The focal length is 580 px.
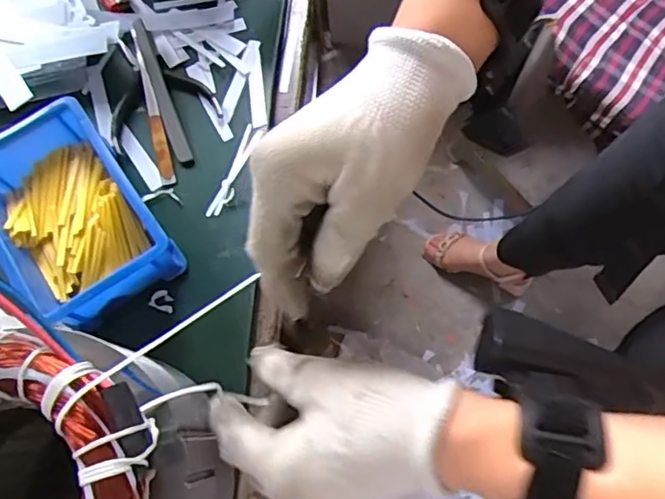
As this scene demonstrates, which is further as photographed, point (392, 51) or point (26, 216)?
point (26, 216)

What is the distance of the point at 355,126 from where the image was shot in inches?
9.16

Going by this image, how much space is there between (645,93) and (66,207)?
72.5 cm

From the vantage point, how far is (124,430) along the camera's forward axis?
235 mm

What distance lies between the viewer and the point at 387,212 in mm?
244

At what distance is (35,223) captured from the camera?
42.3cm

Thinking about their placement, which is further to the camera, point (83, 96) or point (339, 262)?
point (83, 96)

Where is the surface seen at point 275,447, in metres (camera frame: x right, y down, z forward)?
(-0.026, 0.090, 0.268)

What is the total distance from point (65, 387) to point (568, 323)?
1.15 m

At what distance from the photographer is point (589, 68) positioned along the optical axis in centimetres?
81.5

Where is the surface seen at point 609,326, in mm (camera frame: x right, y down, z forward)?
(581, 161, 1187)

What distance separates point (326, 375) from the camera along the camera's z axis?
274 mm

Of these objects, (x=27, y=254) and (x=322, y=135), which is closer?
(x=322, y=135)

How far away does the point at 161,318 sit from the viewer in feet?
1.41

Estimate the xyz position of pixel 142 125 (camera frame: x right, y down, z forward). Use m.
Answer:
(-0.154, -0.101, 0.489)

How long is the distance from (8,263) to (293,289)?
0.25 meters

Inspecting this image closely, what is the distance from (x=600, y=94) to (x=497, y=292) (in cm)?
53.6

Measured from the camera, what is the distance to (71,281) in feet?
1.38

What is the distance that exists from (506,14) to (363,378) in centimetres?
17.2

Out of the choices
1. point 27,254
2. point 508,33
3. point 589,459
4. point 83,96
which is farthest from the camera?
point 83,96

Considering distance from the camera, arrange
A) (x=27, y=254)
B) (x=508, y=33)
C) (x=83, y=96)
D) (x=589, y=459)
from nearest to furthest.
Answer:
(x=589, y=459)
(x=508, y=33)
(x=27, y=254)
(x=83, y=96)

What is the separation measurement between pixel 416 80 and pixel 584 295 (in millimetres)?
1096

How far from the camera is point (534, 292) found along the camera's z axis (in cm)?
121.9
